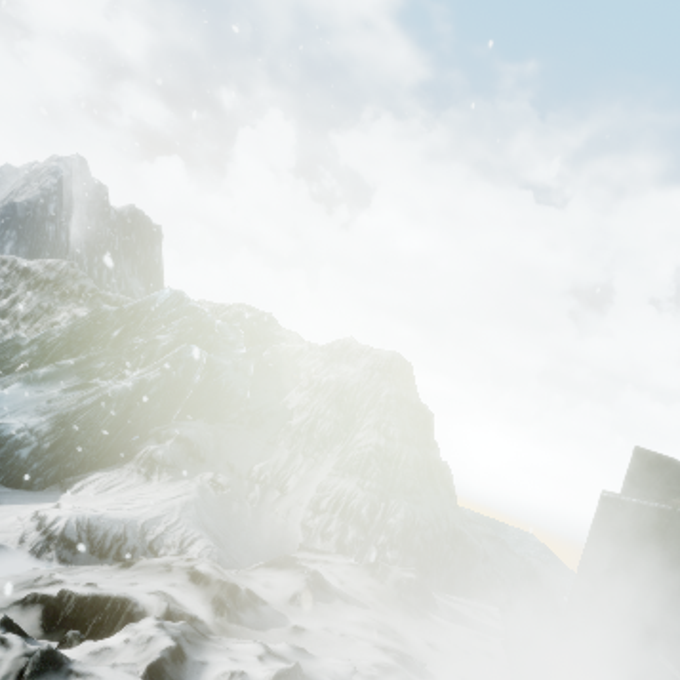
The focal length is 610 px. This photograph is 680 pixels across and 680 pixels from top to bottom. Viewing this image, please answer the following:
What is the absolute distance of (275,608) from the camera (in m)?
7.92

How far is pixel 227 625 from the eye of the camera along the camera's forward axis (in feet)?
23.2

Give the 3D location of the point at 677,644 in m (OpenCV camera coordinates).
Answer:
(3.12, 2.83, 5.32)

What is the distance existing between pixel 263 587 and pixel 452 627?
3.34m

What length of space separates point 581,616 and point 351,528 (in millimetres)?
5080

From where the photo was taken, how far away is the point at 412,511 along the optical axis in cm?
1319

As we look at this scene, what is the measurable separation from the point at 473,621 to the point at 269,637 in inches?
190

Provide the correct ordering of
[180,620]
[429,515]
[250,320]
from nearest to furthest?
[180,620]
[429,515]
[250,320]

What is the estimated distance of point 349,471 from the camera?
44.8ft

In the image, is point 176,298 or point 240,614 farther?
point 176,298

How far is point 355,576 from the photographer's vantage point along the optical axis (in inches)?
400

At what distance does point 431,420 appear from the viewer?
52.4ft

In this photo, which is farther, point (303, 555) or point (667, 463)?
point (303, 555)

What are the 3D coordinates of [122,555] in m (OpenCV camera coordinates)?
(-3.32, 3.36, 9.63)

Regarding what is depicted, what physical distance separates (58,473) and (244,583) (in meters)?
5.95

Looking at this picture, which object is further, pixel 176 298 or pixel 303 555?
pixel 176 298

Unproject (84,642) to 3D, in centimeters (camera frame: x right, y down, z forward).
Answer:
(-228, 276, 564)

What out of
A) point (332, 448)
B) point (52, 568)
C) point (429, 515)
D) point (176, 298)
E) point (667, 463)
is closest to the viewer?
point (52, 568)

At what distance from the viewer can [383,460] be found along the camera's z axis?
14.0 meters

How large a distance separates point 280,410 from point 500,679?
9087mm

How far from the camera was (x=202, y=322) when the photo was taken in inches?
685

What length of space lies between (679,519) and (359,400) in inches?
383

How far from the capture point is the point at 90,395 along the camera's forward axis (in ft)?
45.4
